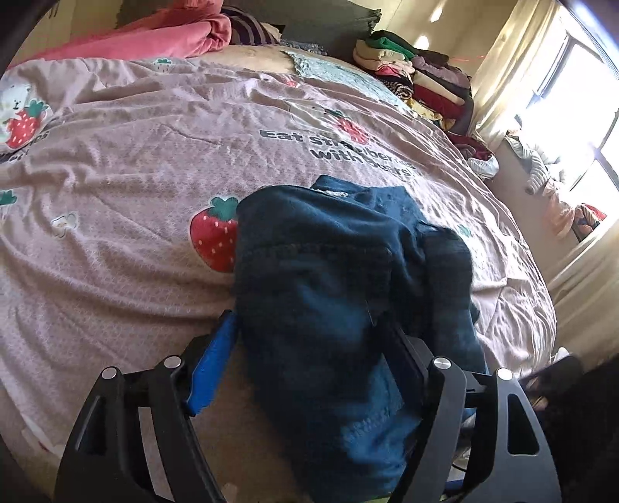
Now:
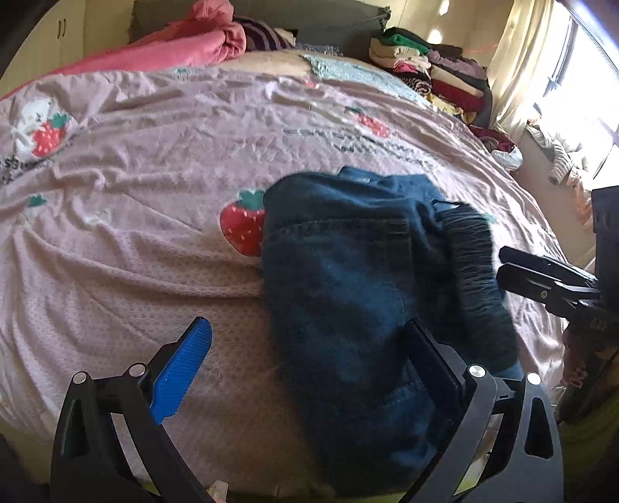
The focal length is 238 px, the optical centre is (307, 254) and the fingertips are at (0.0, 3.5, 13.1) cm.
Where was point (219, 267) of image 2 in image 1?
[189, 284]
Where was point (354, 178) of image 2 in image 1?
[331, 190]
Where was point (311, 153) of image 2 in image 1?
[287, 158]
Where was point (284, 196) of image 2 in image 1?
[261, 214]
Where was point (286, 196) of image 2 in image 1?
[263, 213]
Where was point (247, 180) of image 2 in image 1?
[219, 186]
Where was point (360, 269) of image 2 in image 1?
[337, 298]
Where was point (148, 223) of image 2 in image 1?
[116, 230]
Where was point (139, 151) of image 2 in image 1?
[110, 148]
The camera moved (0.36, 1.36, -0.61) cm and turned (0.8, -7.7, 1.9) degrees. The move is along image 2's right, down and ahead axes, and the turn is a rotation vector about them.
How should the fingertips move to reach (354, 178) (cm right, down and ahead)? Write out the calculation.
Same point in image 1: (331, 190)
Lens distortion: too large to triangulate
Depth ≈ 20.5 cm
Right of the camera ≈ 4.3 cm
Down from the camera ≈ -6.9 cm
From the fingertips = (right, down, depth) - fingertips = (4.3, -6.9, 20.5) - (0.0, 3.5, 13.1) = (4.3, -10.4, 7.4) cm
If I closed now, would that point be between the fingertips? no
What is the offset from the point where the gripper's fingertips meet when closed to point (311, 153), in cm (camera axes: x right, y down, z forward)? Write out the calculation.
Same point in image 1: (287, 158)
Lens distortion: small
Without the rotation = (287, 158) rotated by (-0.8, 7.7, -1.9) degrees = (316, 162)
Shift in y = 162 - 153 = 9 px, too small to triangulate
Depth ≈ 24.5 cm
Right of the camera ≈ 0.4 cm
Down from the camera ≈ -11.1 cm
From the fingertips = (right, down, depth) - fingertips = (0.4, -11.1, 24.5) - (0.0, 3.5, 13.1) = (0.4, -14.6, 11.4) cm
If I closed now, would that point be between the fingertips? no
